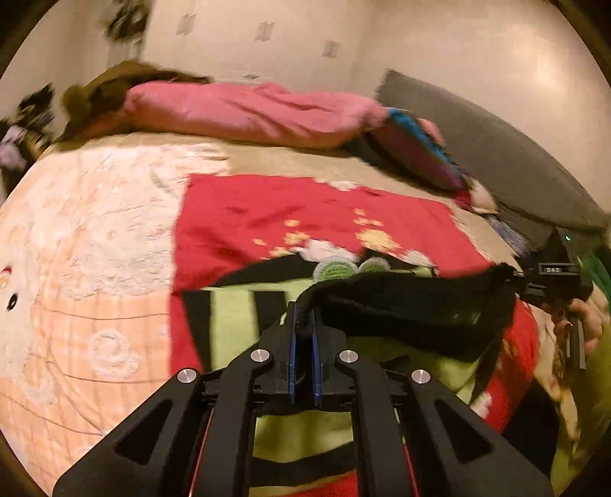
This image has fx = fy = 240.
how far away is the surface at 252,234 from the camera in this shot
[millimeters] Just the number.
361
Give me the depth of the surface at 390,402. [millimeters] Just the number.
55
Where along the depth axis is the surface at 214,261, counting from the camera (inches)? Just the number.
11.4
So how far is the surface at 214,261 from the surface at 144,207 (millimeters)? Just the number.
201
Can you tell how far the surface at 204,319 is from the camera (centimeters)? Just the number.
22.6
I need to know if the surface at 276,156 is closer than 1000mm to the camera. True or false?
True
